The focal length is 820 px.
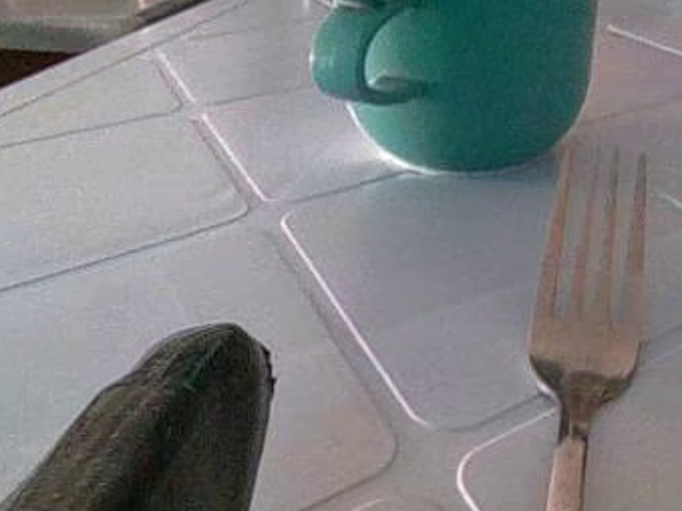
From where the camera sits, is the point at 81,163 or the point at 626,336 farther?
the point at 81,163

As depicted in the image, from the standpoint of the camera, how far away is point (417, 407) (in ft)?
0.503

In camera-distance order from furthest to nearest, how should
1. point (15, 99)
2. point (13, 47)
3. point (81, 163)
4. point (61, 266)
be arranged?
point (13, 47) > point (15, 99) > point (81, 163) > point (61, 266)

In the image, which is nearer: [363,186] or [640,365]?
[640,365]

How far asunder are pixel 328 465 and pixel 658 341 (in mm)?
76

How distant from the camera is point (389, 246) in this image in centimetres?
21.0

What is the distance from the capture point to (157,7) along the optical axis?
1.662ft

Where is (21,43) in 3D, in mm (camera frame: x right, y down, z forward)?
(-182, -121, 504)

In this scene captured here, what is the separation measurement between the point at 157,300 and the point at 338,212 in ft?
0.191

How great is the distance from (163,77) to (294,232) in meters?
0.171

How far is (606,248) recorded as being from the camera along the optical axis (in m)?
0.200

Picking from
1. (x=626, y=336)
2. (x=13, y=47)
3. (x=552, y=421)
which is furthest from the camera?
(x=13, y=47)

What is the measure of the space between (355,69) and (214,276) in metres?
0.061

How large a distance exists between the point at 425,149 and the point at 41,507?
7.35 inches

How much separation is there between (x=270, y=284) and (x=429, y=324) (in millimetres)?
43

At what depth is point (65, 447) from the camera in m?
0.072

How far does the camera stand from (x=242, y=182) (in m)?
0.253

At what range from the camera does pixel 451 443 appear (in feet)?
0.473

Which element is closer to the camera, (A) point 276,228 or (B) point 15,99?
(A) point 276,228

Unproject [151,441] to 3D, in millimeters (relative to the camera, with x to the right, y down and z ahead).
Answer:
(-16, 16, 72)

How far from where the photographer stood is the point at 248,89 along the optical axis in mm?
335

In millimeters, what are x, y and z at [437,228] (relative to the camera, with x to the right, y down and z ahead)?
(26, -7, 216)

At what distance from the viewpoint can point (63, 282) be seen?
0.679ft
